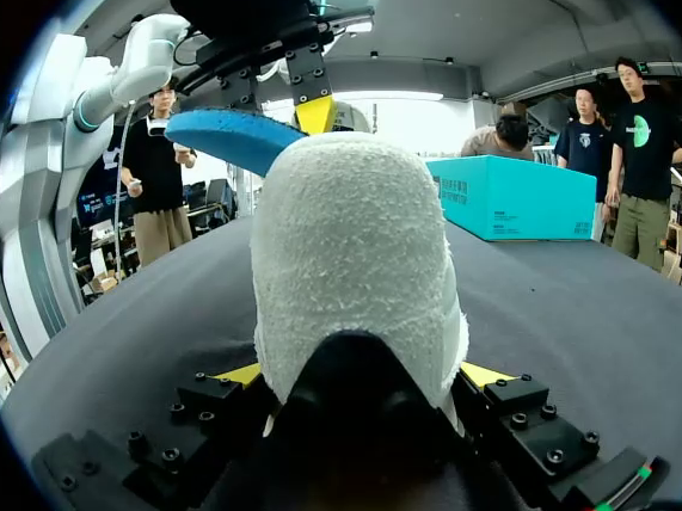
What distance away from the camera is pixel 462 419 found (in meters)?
0.07

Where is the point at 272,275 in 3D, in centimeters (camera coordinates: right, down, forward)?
(-2.0, 0.5, 7.0)

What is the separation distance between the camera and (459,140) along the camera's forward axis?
388.5cm

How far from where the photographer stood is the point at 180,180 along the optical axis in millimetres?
1332

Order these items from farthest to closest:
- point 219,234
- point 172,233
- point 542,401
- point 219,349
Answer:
point 172,233 → point 219,234 → point 219,349 → point 542,401

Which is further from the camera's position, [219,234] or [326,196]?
[219,234]

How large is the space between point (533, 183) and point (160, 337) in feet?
1.77

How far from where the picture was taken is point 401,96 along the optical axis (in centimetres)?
394.0

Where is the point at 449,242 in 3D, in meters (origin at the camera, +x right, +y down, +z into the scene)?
(0.166, -0.021, 0.362)

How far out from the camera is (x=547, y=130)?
218.4 cm

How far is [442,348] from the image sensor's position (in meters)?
0.07

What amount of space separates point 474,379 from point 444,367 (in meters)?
0.02

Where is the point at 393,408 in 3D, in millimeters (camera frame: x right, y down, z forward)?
(14, 43, 60)

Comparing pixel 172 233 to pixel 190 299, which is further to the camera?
pixel 172 233

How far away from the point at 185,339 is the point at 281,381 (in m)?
0.16

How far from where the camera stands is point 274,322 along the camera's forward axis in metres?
0.07

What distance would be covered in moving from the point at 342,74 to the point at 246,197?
3.48 metres

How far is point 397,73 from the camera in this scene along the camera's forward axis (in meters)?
3.73

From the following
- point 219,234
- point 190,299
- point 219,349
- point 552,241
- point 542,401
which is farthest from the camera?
point 219,234

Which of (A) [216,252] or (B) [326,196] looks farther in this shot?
(A) [216,252]

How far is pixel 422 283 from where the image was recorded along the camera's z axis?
0.217 ft

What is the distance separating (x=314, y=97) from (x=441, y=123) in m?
4.76

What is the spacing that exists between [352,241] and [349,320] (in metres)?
0.02
